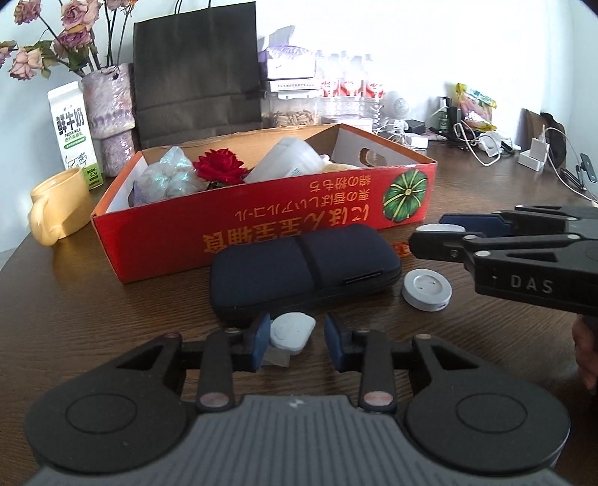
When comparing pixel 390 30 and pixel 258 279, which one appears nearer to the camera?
pixel 258 279

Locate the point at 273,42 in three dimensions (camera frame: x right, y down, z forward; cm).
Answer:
(-5.3, -45.3, 48.6)

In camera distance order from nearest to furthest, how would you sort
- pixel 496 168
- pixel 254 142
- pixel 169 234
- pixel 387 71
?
pixel 169 234
pixel 254 142
pixel 496 168
pixel 387 71

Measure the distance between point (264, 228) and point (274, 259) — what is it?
1.82 inches

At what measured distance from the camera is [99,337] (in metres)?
0.168

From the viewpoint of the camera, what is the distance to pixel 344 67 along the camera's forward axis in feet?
1.861

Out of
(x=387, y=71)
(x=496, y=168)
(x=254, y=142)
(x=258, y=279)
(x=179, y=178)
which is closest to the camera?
(x=258, y=279)

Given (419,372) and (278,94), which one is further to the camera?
(278,94)

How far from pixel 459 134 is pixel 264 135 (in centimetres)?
61.4

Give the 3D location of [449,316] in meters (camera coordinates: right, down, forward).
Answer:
(0.113, 0.050, 0.182)

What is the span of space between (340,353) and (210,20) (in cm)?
58.7

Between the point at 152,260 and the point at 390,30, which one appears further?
the point at 390,30

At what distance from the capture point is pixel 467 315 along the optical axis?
0.595 ft

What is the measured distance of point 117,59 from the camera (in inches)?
14.38

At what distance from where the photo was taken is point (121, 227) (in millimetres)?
186

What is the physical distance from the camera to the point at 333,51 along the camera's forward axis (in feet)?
1.817

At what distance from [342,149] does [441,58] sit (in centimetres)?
57.7

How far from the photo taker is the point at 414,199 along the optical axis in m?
0.272

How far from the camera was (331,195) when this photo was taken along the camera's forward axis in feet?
0.773

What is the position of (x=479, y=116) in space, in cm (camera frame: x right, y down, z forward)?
(60.2, -44.2, 70.1)

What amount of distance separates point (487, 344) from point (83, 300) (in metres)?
0.335

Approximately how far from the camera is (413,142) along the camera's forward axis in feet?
1.870

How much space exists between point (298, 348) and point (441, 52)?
899 millimetres
